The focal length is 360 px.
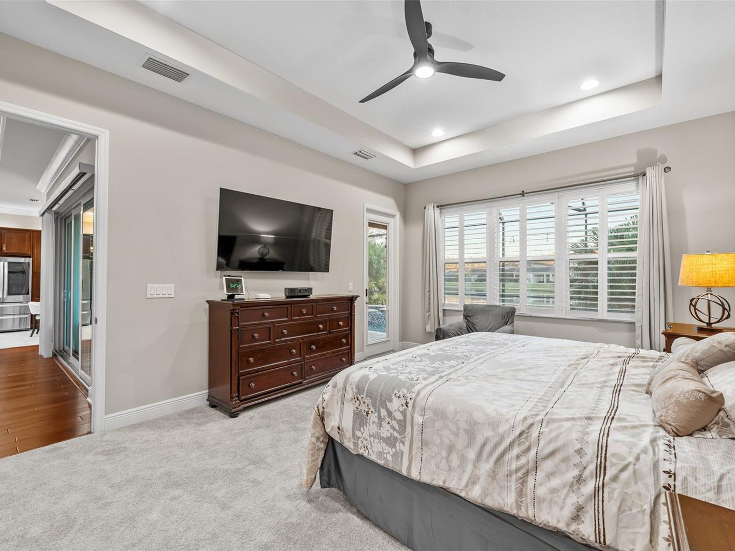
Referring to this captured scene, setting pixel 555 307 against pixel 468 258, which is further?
pixel 468 258

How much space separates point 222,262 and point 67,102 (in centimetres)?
161

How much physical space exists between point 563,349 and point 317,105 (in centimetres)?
328

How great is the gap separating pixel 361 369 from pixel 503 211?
12.2ft

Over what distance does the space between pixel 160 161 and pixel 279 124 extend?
1.22 meters

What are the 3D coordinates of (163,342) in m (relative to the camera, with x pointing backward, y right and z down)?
(-3.15, -1.76, 0.57)

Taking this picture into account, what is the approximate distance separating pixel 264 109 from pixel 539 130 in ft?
9.68

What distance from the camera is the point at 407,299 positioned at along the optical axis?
5.79 m

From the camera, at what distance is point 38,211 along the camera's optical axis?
26.2ft

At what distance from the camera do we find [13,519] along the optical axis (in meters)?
1.82

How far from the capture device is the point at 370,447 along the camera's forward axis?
1.69 metres

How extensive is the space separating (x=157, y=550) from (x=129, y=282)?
2.05 meters

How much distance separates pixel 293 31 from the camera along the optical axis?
280 centimetres

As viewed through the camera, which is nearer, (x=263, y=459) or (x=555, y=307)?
(x=263, y=459)

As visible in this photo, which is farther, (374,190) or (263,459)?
(374,190)

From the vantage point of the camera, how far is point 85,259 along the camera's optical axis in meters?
4.17

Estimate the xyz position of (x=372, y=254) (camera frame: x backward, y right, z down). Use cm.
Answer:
(-540, 9, -32)

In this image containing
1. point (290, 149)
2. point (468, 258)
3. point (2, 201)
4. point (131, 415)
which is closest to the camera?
point (131, 415)

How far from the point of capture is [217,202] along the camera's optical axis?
352 cm

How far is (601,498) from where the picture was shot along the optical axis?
1.05 meters

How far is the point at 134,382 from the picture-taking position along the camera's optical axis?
2.98 meters

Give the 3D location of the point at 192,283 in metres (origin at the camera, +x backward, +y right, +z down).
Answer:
(-3.35, -1.61, 0.07)

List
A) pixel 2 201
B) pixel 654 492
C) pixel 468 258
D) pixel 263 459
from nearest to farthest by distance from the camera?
1. pixel 654 492
2. pixel 263 459
3. pixel 468 258
4. pixel 2 201
